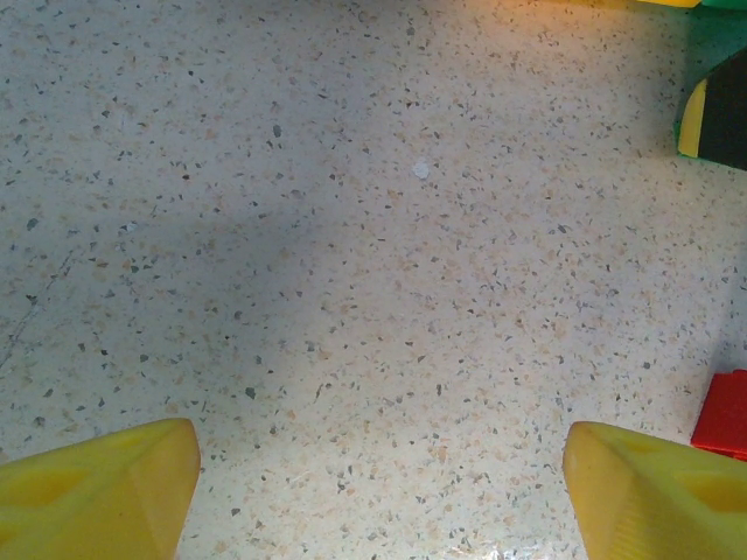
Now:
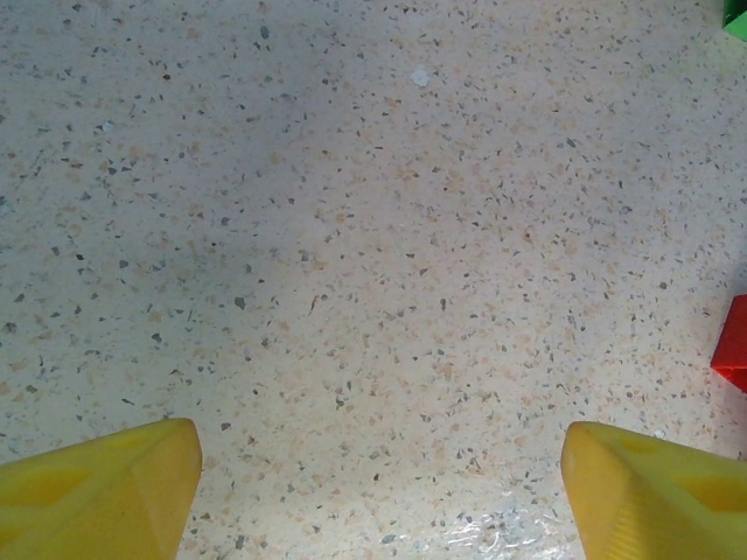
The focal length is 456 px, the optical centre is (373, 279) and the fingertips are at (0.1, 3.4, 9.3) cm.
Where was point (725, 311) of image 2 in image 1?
[705, 388]
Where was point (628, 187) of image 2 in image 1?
[615, 270]
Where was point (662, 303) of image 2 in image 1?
[645, 383]
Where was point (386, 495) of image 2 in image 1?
out of view
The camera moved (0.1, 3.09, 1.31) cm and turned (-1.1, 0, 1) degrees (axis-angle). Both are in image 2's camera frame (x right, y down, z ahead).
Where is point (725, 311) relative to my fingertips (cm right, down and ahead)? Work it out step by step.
Match in image 1: (705, 388)
Lens distortion: small
With the camera's turn undone = (705, 388) rotated by (1.1, 0, -1) degrees = (705, 373)
Parallax in y = 373 − 311 = 62 px
Pixels from centre = 373 − 279 = 94 px
Depth = (focal length × move down − pixels from centre × move ahead) ÷ parallax = (456 × 3.09 − 94 × 1.31) ÷ 62 = (1409.04 − 123.14) ÷ 62 = 1285.9 ÷ 62 = 20.7 cm
Right of the camera ≈ 16.2 cm
Down from the camera ≈ 1.5 cm
From the fingertips = (right, down, depth) − fingertips = (16.2, 1.5, 20.7) − (0.1, 3.4, 9.3) = (16.1, -1.9, 11.4) cm
Would closing now pinch that exact spot? no
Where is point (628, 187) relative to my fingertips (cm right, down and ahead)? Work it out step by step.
Match in image 1: (615, 270)
Lens distortion: small
With the camera's turn undone = (615, 270) rotated by (1.1, 0, -1) degrees = (615, 257)
Parallax in y = 257 − 187 = 70 px
Pixels from centre = 257 − 279 = -22 px
Depth = (focal length × move down − pixels from centre × move ahead) ÷ parallax = (456 × 3.09 − (-22) × 1.31) ÷ 70 = (1409.04 − (-28.82)) ÷ 70 = 1437.86 ÷ 70 = 20.5 cm
Right of the camera ≈ 11.6 cm
Down from the camera ≈ -4.2 cm
From the fingertips = (right, down, depth) − fingertips = (11.6, -4.2, 20.5) − (0.1, 3.4, 9.3) = (11.5, -7.6, 11.2) cm
Would closing now pinch that exact spot? no
